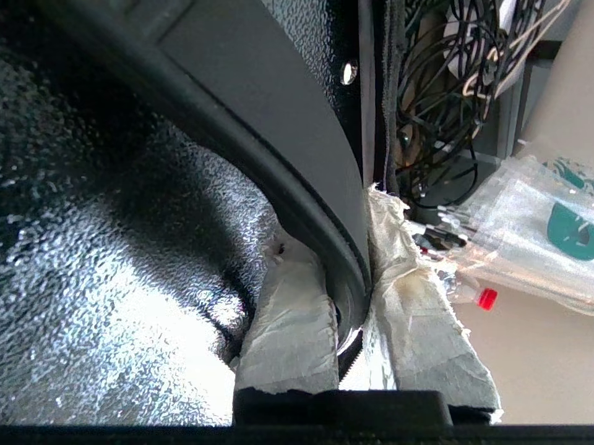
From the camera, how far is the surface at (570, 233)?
Approximately 439 millimetres
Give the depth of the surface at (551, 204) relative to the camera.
Approximately 447 millimetres
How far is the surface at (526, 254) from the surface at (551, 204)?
Approximately 64 millimetres
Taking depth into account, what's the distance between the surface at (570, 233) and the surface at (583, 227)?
Approximately 15 millimetres
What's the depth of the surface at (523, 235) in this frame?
Approximately 445 millimetres
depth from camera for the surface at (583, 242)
Approximately 436 millimetres
